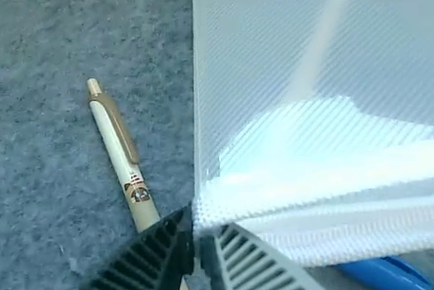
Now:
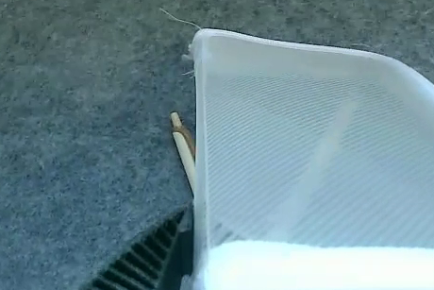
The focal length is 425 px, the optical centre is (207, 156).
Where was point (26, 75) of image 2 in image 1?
out of view
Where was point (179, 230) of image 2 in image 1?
on the gripper
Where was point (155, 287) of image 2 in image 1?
on the gripper
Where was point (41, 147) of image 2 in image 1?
out of view
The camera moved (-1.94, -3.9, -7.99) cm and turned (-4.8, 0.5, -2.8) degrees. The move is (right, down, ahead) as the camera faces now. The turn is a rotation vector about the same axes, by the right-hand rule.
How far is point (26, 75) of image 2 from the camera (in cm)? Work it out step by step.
Same point in image 1: out of view, so can't triangulate
Depth by eye ≈ 33.2 cm
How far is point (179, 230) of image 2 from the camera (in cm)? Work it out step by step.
Same point in image 1: it moves with the camera, so can't triangulate
Depth by eye ≈ 11.6 cm
